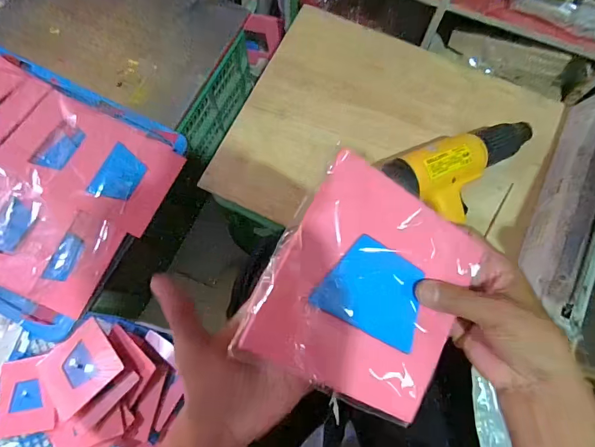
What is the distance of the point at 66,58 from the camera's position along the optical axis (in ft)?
2.17

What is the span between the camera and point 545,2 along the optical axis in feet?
2.02

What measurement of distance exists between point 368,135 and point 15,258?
56.6 centimetres

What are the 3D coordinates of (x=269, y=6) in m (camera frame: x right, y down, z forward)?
(-0.071, -0.556, 0.982)

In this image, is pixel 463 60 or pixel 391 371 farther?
pixel 463 60

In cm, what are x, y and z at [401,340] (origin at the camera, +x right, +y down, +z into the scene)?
(7.2, 8.0, 26.3)

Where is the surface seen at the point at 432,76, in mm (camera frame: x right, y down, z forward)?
(223, -243, 633)

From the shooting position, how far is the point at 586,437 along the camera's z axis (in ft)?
0.81

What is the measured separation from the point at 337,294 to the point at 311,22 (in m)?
0.55

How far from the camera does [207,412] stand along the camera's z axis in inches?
10.29

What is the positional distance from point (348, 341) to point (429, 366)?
70mm

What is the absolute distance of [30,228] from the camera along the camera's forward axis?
0.56 metres

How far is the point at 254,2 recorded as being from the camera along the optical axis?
1.02 meters

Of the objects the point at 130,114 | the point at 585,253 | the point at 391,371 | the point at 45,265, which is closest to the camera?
the point at 391,371

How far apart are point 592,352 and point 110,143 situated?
3.314ft

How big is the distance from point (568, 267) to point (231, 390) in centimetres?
45.7

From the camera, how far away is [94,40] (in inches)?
26.85

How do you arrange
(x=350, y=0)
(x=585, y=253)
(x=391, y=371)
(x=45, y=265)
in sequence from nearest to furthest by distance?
(x=391, y=371), (x=585, y=253), (x=45, y=265), (x=350, y=0)

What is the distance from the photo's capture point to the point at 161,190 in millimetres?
587

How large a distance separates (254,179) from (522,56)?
529 mm

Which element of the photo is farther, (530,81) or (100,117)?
(530,81)

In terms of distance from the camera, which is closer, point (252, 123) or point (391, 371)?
point (391, 371)

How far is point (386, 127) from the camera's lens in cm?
64.1
